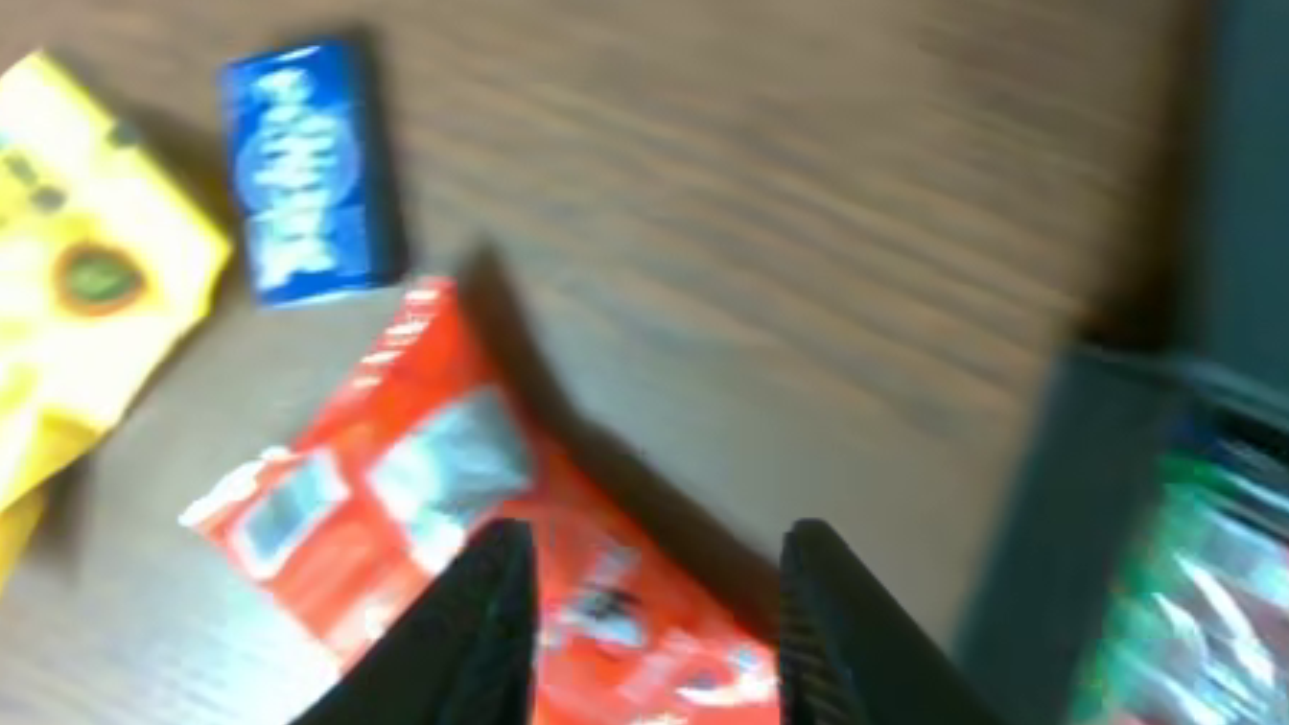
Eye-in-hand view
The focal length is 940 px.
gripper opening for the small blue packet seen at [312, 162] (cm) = 4.8
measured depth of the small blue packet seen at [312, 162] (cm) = 28.3
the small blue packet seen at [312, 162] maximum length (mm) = 78
